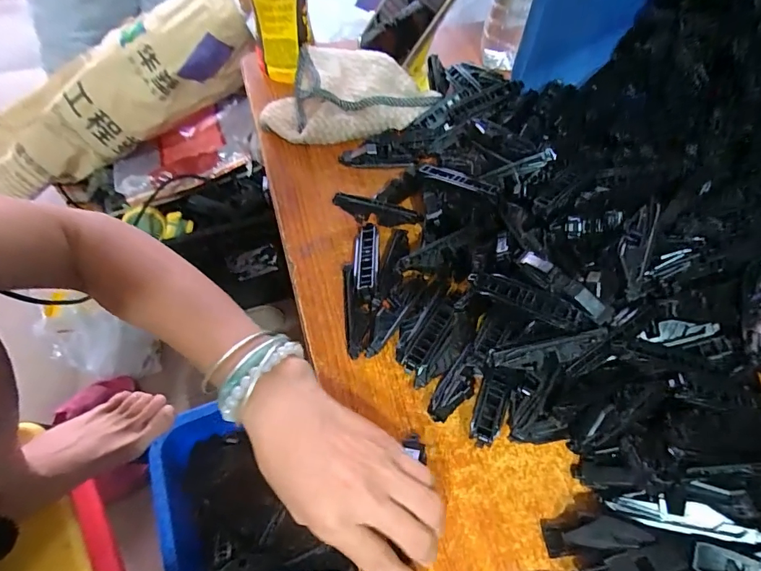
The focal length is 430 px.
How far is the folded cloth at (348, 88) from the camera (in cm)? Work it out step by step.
Edge pixels: (259, 124), (439, 94)
Physical size ≈ 19.4 cm
Apparent size = √((439 − 259)² + (124 − 94)²) = 182 px
Depth = focal length × physical size ÷ apparent size = 430 × 19.4 ÷ 182 = 45.8 cm
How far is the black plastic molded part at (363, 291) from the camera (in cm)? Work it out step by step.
Edge pixels: (363, 226), (356, 358)
Physical size ≈ 10.9 cm
Apparent size = √((363 − 356)² + (358 − 226)²) = 132 px
Depth = focal length × physical size ÷ apparent size = 430 × 10.9 ÷ 132 = 35.5 cm
